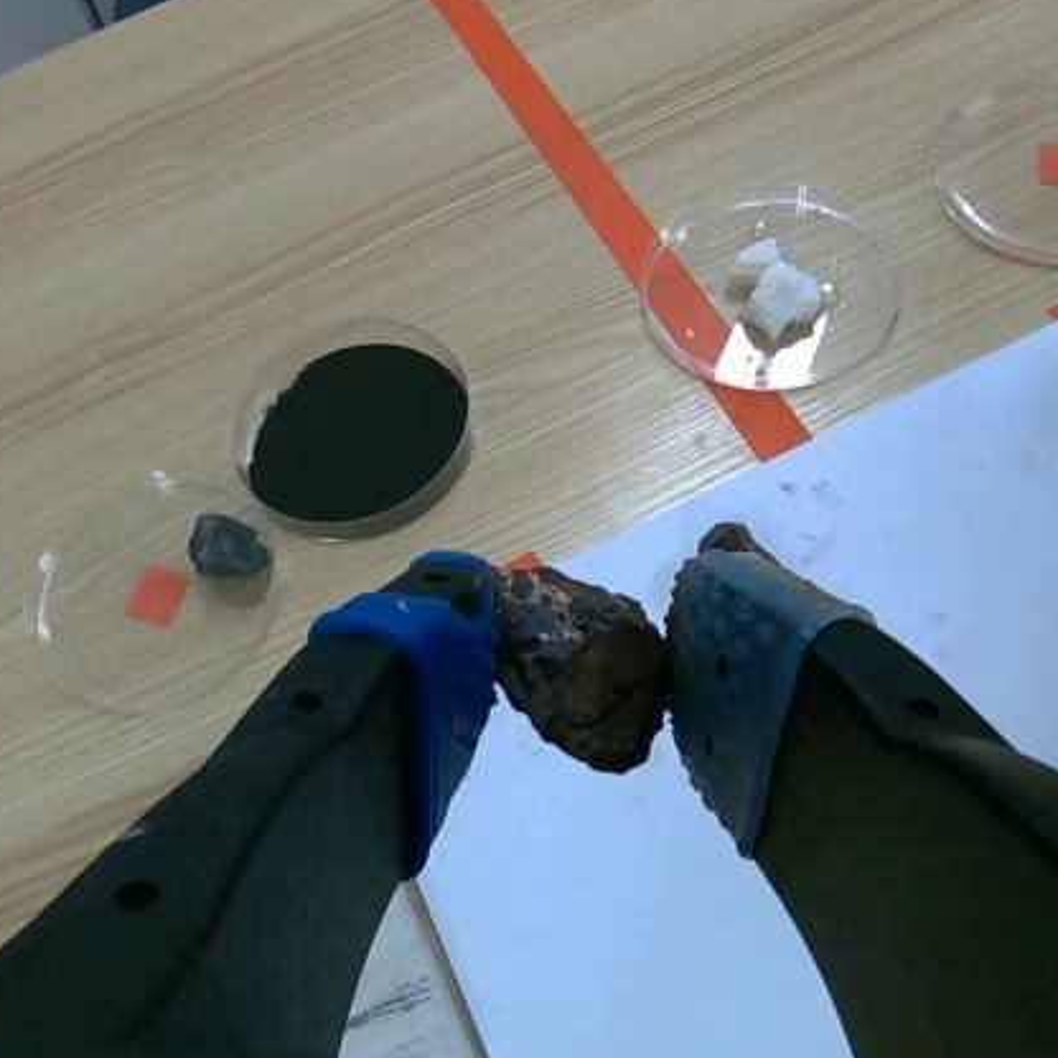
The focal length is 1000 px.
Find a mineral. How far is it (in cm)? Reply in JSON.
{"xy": [576, 647], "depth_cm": 14.4}
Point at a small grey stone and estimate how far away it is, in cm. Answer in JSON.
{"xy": [232, 548], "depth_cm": 34.0}
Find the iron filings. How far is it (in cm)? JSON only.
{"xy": [359, 431], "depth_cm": 37.1}
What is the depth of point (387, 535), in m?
0.35
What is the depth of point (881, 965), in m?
0.10
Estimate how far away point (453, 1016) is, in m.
0.28
